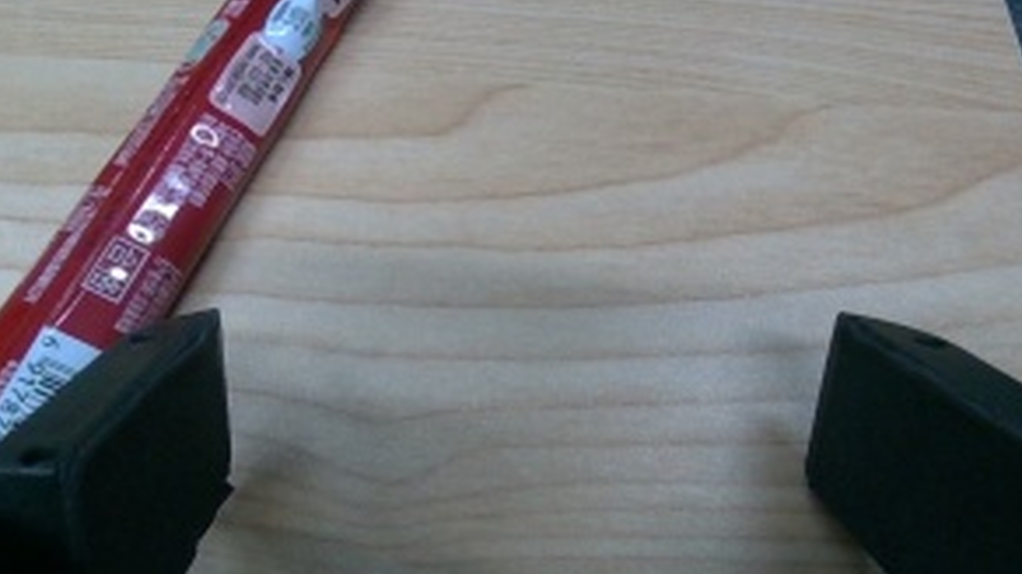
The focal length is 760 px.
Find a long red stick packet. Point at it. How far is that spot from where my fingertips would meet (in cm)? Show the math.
Where the fingertips would meet: at (502, 380), depth ≈ 11.2 cm
Long red stick packet: at (162, 225), depth ≈ 11.4 cm
Forward = object depth - fingertip depth = 11.4 - 11.2 = 0.2 cm
Right of the fingertips ≈ -5.1 cm
Down from the fingertips ≈ -2.3 cm
Straight-line distance = √(forward² + right² + down²) = √(0.2² + (-5.1)² + (-2.3)²) = 5.6 cm
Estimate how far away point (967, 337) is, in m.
0.11
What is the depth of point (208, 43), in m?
0.13
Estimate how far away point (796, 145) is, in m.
0.13
